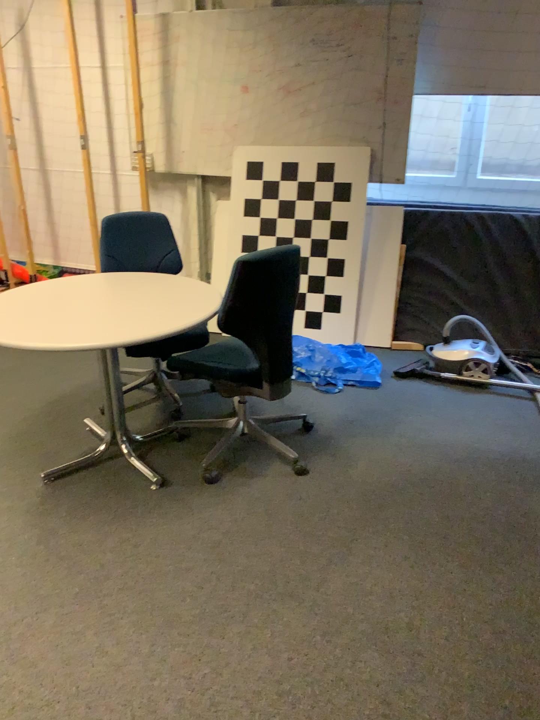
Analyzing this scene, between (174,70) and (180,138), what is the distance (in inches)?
17.0

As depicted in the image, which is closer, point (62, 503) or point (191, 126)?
point (62, 503)

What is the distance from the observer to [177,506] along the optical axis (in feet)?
7.79

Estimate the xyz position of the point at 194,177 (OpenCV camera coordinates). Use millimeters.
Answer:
(-539, -1261, 4309)

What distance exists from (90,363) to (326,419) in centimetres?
152

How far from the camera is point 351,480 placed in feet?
8.34

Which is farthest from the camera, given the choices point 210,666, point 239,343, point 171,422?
point 171,422

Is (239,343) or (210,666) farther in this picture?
(239,343)

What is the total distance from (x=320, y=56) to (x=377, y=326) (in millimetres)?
1731

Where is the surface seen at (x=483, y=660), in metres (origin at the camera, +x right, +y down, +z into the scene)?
(0.62, 0.89, 1.71)

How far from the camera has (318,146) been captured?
3.88m

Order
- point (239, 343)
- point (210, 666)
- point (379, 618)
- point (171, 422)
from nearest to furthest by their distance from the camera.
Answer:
point (210, 666) < point (379, 618) < point (239, 343) < point (171, 422)

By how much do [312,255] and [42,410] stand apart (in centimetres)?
193

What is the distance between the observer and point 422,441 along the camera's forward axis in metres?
2.85

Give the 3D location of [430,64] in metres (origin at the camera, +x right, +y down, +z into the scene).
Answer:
(0.99, -1.76, 3.66)

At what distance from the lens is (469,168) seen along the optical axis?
417 cm

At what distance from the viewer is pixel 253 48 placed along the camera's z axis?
383 centimetres

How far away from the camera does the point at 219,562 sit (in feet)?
6.82

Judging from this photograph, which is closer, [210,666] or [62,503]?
[210,666]

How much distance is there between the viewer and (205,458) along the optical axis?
2684 mm

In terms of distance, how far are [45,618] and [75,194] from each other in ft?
12.4

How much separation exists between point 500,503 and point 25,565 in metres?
1.80

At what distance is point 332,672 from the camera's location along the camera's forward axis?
5.51 ft
